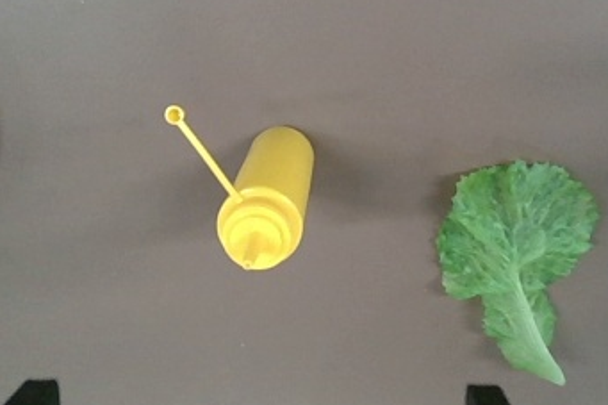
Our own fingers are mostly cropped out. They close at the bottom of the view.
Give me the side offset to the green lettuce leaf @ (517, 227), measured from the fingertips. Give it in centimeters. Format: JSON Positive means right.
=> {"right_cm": 15.9}
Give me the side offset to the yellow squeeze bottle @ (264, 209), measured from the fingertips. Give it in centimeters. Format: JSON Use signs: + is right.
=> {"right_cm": -1.4}
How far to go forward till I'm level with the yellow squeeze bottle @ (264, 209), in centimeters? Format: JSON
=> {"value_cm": 20.3}
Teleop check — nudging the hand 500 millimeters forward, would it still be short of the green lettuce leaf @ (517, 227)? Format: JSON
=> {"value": false}
